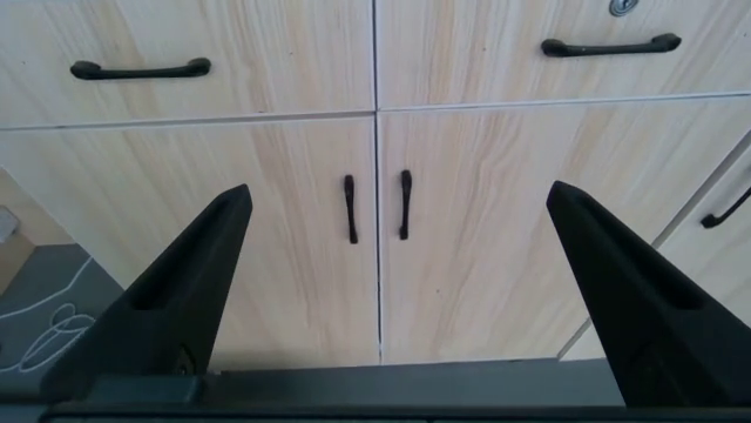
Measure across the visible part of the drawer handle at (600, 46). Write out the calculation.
True size ≈ 14.3 cm
Edges: (541, 49), (681, 42)
Size in pixels = √((681 - 541)² + (49 - 42)²) = 140 px
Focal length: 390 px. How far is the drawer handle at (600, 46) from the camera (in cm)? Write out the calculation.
Distance = focal length · true size / size in pixels = 390 · 14.3 / 140 = 39.8 cm
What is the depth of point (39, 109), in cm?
40.5
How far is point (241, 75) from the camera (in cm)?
38.8
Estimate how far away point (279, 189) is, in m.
0.526
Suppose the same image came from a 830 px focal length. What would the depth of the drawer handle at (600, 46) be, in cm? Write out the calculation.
Distance = focal length · true size / size in pixels = 830 · 14.3 / 140 = 84.8 cm
